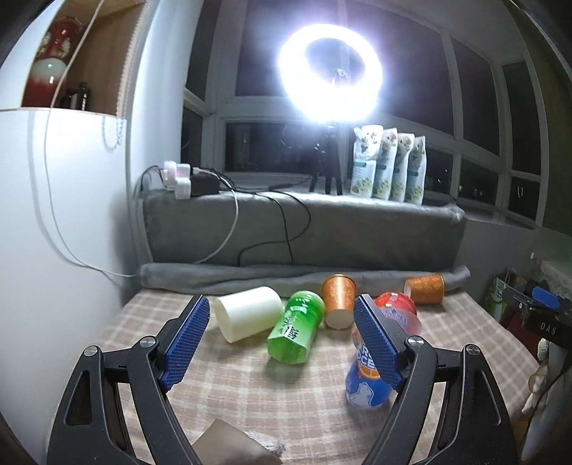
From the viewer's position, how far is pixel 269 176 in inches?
46.23

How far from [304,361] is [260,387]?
71mm

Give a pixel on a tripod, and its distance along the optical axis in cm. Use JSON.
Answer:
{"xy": [328, 158], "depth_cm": 48.4}

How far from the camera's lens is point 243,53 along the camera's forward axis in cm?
91.7

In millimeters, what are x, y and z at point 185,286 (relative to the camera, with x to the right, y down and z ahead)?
(-201, 100, 421)

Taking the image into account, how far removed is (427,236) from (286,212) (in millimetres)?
356

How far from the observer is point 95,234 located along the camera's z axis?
318mm

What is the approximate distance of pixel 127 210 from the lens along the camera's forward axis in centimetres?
42.9

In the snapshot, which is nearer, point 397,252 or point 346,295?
point 346,295

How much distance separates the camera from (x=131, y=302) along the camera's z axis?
14.48 inches

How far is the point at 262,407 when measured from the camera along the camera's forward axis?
208mm

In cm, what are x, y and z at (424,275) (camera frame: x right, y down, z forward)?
(33.2, 8.7, 43.4)

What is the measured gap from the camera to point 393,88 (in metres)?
0.995

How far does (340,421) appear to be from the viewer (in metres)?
0.186

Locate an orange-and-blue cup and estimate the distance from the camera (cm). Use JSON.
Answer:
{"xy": [364, 379], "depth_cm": 18.4}

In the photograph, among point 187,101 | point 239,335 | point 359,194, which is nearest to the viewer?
point 239,335

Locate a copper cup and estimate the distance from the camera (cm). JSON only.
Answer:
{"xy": [338, 300], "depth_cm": 35.3}

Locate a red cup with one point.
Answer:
(399,304)

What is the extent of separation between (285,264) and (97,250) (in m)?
0.407

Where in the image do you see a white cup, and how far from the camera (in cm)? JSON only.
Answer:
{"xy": [248, 313], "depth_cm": 30.6}

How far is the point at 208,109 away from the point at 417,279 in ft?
3.754

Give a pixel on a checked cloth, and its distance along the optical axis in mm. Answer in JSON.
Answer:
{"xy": [293, 393], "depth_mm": 230}

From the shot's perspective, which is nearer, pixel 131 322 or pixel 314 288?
pixel 131 322
